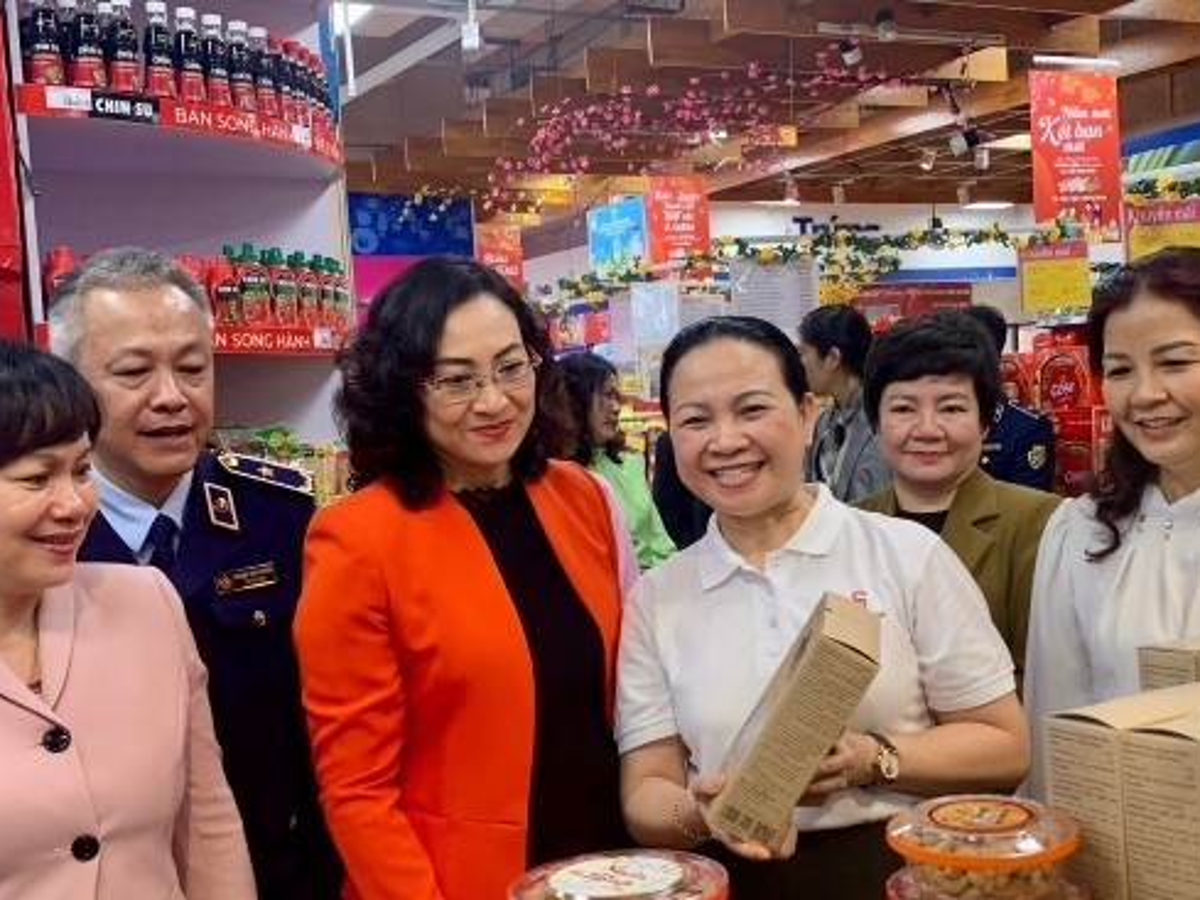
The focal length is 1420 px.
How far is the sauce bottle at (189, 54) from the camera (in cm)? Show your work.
Opposite edges: (186, 7), (194, 102)
Actual span ≈ 22.7 cm
Apparent span = √((194 - 186)² + (102 - 7)²) = 95 px
Depth = focal length · actual span / apparent span = 1420 · 22.7 / 95 = 339.3 cm
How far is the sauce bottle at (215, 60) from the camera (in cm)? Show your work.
Opposite edges: (212, 14), (221, 106)
Actual span ≈ 22.5 cm
Apparent span = √((221 - 212)² + (106 - 14)²) = 92 px
Depth = focal length · actual span / apparent span = 1420 · 22.5 / 92 = 347.3 cm
